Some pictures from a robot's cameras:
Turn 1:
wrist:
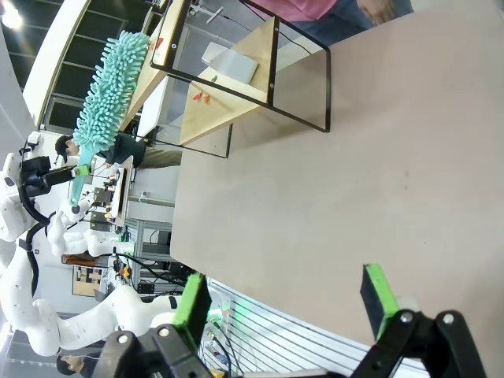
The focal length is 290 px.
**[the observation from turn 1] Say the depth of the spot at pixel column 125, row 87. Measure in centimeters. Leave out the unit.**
53.3

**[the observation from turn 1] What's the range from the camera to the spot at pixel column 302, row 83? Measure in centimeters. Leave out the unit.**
62.8

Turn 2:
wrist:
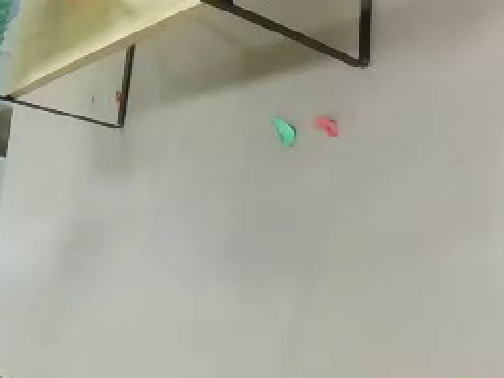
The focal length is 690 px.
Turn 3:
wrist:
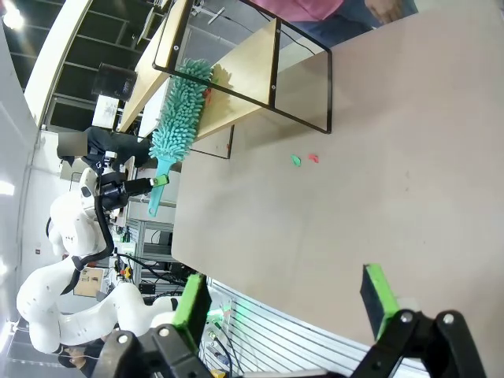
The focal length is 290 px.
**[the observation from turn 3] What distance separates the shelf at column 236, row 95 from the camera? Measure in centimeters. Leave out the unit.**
45.3

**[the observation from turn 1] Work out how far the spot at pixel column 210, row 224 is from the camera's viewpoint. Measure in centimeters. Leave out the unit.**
88.3

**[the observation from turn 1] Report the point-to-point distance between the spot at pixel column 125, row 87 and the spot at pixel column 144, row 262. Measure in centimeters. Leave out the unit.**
204.5

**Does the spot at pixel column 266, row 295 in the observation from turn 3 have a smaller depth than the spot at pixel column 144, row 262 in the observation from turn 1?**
yes

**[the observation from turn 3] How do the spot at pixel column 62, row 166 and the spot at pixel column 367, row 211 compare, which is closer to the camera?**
spot at pixel column 367, row 211

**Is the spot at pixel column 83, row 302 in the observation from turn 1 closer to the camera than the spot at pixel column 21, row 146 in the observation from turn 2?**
no

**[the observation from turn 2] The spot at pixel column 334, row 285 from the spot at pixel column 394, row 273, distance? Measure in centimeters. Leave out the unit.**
6.0

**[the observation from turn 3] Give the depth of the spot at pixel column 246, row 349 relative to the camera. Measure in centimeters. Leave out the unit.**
86.4

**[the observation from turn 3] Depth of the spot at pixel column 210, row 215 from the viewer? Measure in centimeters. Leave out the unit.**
90.4

